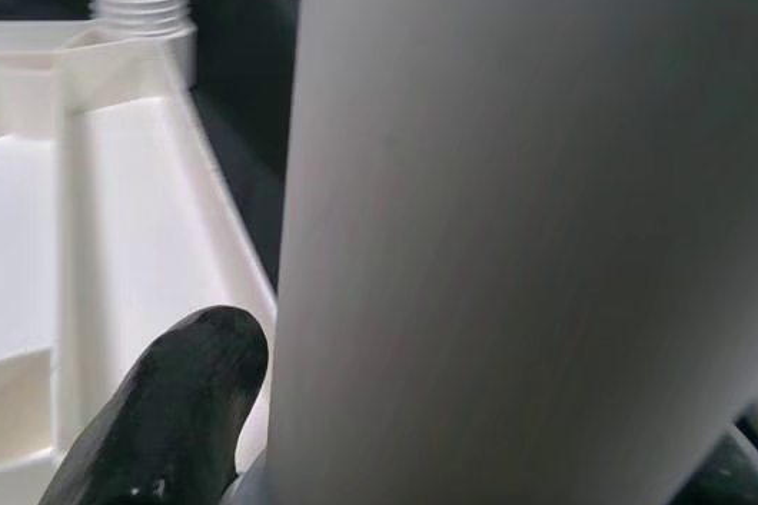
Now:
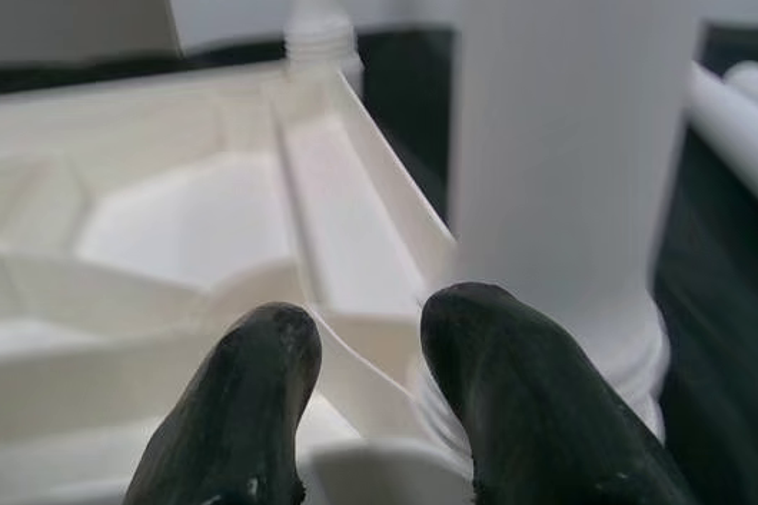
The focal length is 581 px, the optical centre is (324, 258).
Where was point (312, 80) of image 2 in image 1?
[125, 46]
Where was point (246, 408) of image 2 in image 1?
on the gripper
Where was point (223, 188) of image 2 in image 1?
out of view
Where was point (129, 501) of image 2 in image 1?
on the gripper
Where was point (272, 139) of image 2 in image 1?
[64, 124]
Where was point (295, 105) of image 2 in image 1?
[100, 77]
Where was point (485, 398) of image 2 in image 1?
on the gripper
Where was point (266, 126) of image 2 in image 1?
[58, 104]
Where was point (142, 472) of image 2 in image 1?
on the gripper
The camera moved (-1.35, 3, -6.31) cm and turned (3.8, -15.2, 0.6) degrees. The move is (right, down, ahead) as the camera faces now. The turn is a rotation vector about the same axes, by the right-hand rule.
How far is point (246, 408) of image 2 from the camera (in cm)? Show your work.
Same point in image 1: it moves with the camera, so can't triangulate
Depth by eye ≈ 6.6 cm
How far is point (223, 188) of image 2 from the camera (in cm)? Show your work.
Same point in image 1: out of view, so can't triangulate
Depth by eye ≈ 30.6 cm
